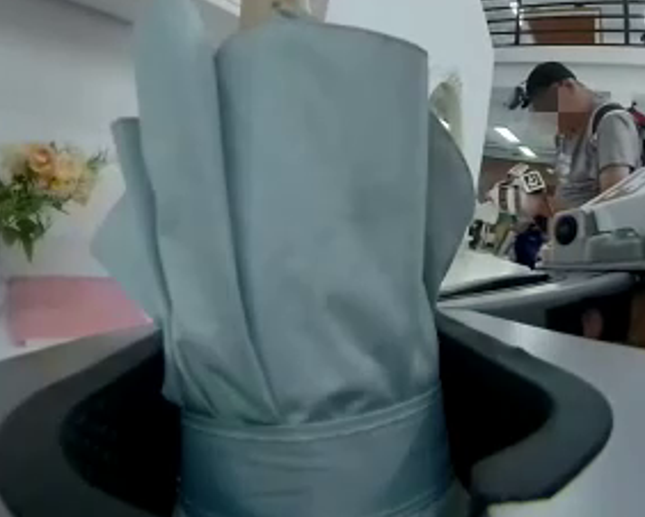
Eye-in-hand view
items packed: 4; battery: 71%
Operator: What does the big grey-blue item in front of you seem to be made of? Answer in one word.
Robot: Fabric
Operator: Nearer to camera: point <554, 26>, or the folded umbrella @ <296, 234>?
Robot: The folded umbrella @ <296, 234>
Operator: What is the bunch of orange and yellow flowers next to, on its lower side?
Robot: The flowers are just above a flat pink object.
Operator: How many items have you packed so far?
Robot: 4 items
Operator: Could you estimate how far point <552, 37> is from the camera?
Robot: 3.052 m
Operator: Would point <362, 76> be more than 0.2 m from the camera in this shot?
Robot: Nope
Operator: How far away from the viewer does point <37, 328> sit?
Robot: 0.393 m
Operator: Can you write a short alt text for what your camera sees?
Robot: A folded grey-blue fabric item stands close to the camera between dark gripper parts, with flowers and a person in a cap in the background.
